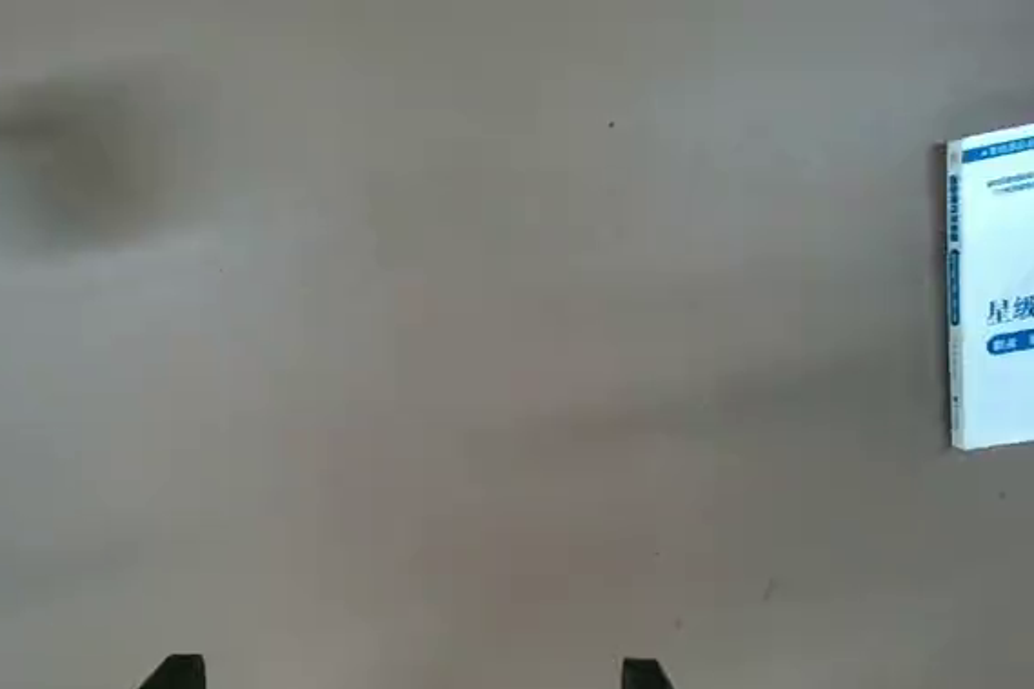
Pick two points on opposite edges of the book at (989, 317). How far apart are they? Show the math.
Actual size ≈ 23.2 cm
Edge pixels: (989, 133), (989, 446)
Size in pixels = 446 − 133 = 313 px
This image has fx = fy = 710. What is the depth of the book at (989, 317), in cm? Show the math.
Distance from the camera = focal length × actual size ÷ size in pixels = 710 × 23.2 ÷ 313 = 52.6 cm
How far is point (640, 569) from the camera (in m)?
0.595
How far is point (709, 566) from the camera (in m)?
0.595
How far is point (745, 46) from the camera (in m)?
0.500
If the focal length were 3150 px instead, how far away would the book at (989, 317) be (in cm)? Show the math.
Distance from the camera = focal length × actual size ÷ size in pixels = 3150 × 23.2 ÷ 313 = 233.5 cm
